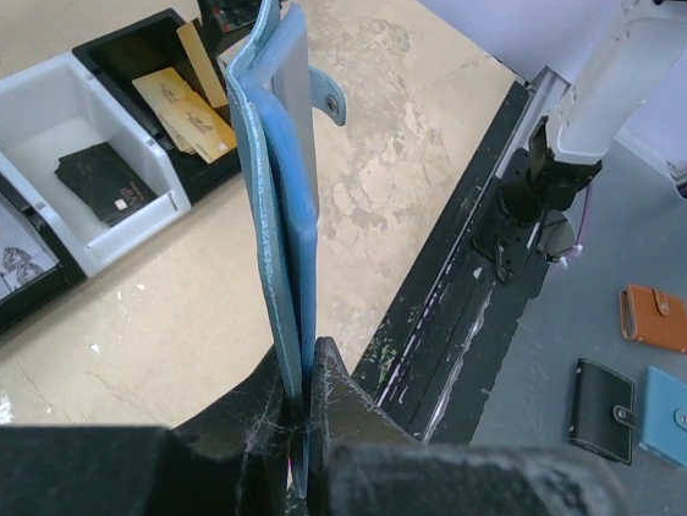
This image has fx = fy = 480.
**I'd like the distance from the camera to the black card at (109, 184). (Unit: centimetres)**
49 cm

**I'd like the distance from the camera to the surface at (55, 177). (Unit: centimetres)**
48 cm

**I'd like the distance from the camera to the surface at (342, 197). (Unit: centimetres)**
59 cm

